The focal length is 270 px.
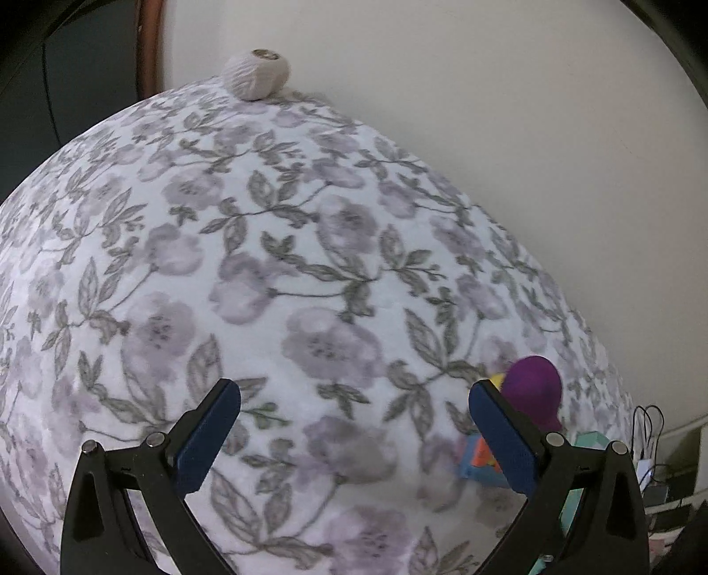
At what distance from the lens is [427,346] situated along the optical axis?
0.218 m

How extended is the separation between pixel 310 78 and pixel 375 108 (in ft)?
0.544

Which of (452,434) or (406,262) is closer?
(452,434)

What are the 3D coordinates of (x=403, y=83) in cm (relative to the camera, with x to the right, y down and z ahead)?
(8.0, -34.5, 31.6)

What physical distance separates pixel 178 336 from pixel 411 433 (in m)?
0.184

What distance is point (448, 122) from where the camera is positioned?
0.322 m

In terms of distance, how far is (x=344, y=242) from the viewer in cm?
24.5

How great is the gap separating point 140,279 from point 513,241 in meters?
0.440

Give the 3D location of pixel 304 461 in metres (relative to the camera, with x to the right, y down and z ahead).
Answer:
(-0.032, 0.103, 0.155)

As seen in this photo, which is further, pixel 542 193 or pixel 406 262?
pixel 542 193

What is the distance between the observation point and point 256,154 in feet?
0.893

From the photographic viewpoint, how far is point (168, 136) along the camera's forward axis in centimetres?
25.7

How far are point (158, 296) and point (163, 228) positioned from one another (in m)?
0.071

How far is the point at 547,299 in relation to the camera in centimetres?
30.0

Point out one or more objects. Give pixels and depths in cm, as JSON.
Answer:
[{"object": "car", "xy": [475, 460], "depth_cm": 16.3}, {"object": "purple toy", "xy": [533, 387], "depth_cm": 16.0}]

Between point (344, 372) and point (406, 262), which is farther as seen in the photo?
point (406, 262)

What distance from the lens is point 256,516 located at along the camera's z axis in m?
0.128

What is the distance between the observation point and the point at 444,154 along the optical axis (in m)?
0.358
